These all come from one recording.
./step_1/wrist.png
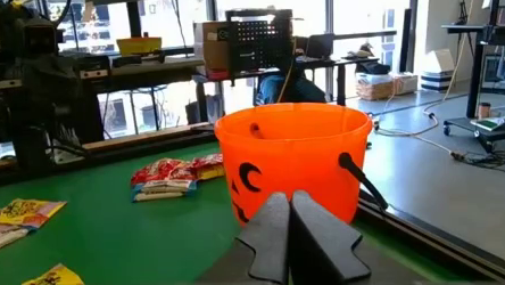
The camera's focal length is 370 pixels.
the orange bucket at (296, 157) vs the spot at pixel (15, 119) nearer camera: The orange bucket at (296, 157).
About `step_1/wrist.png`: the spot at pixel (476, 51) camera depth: 11 feet.
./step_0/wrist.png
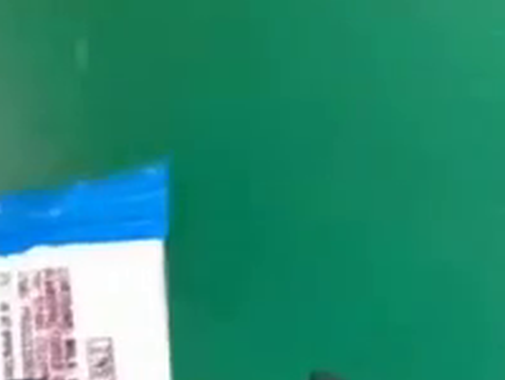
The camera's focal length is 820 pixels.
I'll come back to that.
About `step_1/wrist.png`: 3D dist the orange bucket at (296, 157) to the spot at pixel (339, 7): 15 feet.
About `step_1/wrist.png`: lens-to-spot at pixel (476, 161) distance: 9 feet.
